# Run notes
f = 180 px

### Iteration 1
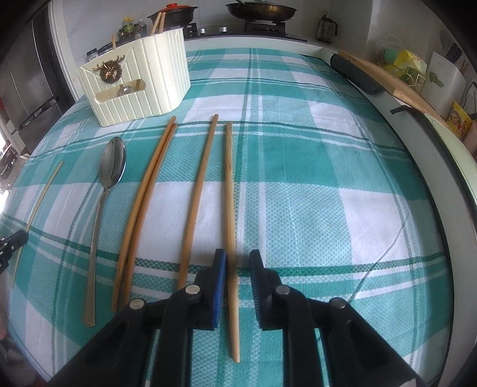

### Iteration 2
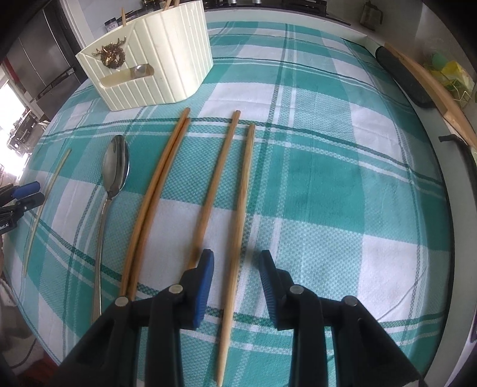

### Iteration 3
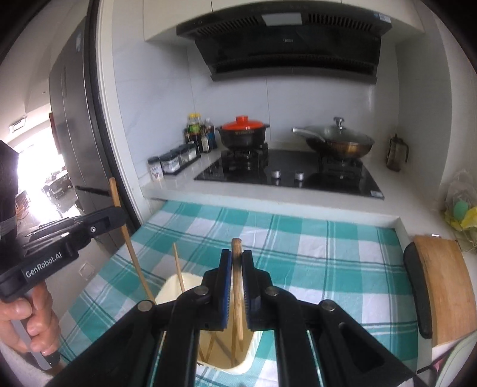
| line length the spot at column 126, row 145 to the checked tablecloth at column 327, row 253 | 83.2 cm |
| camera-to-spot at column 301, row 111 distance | 86.3 cm |
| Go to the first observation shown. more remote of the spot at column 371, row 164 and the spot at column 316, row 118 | the spot at column 316, row 118 |
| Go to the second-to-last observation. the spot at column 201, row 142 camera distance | 17.0 cm |
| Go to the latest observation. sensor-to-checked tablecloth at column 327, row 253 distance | 42.7 cm |
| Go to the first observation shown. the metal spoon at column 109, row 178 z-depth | 16.4 cm |
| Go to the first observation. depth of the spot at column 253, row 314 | 10.8 cm |
